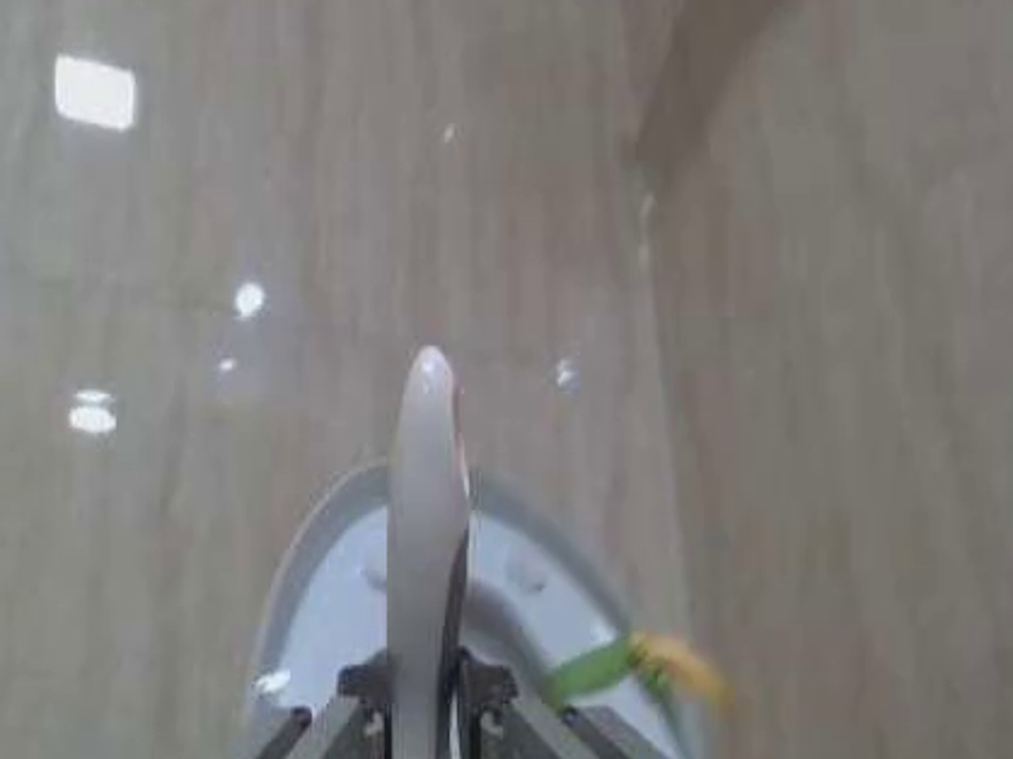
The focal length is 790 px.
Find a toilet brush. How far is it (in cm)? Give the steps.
Pixel: (421, 554)
Endpoints: (388, 561), (468, 563)
Apparent span = √((468 - 388)² + (563 - 561)²) = 80 px
Real span ≈ 2.0 cm
Distance = focal length · real span / apparent span = 790 · 2.0 / 80 = 19.8 cm
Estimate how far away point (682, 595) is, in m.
1.12
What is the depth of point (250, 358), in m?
0.99
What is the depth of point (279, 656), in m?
0.62
